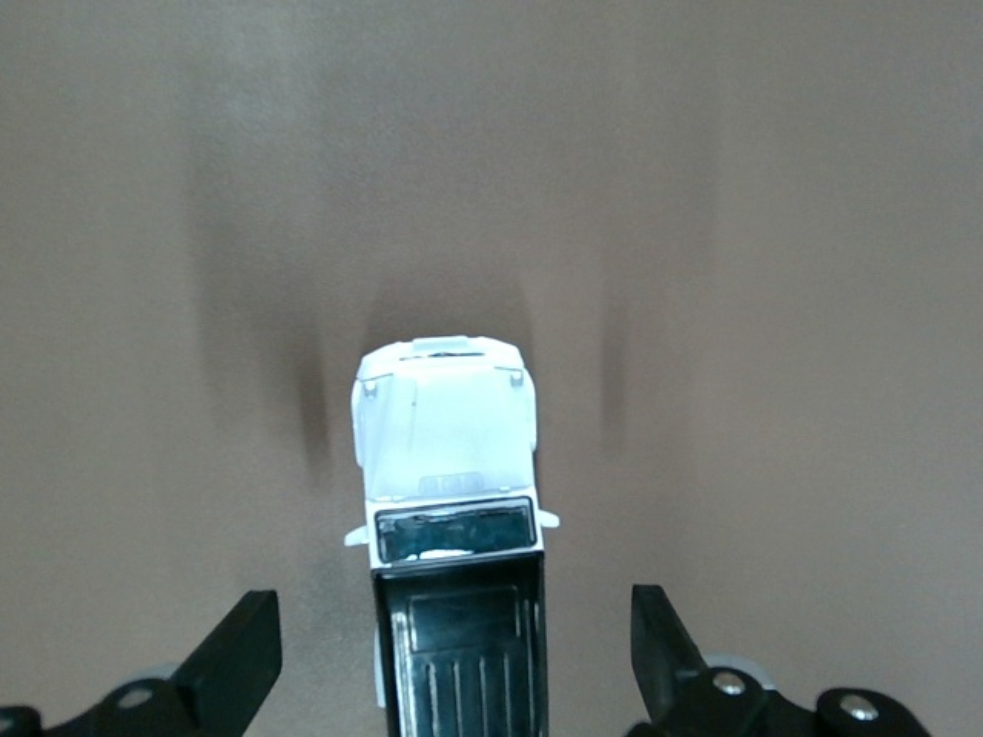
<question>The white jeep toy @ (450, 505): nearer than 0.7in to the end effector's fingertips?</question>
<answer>No.</answer>
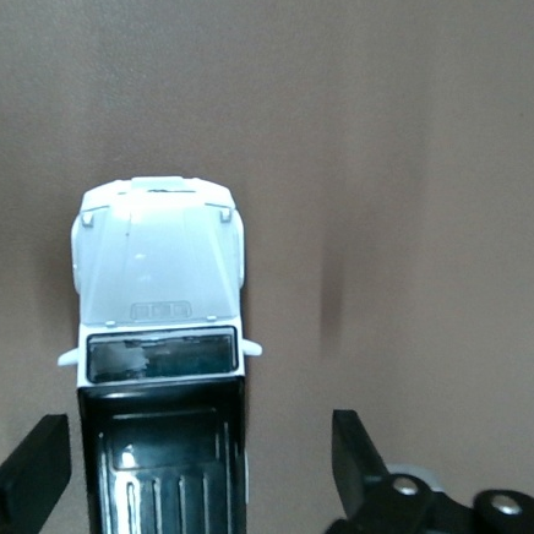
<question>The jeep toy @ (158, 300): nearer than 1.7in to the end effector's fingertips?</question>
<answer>No.</answer>
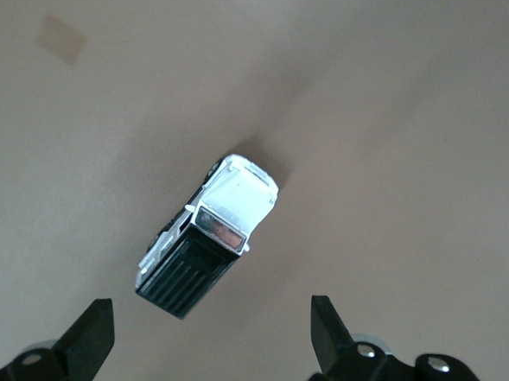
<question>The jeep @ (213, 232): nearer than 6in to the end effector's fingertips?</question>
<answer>Yes.</answer>
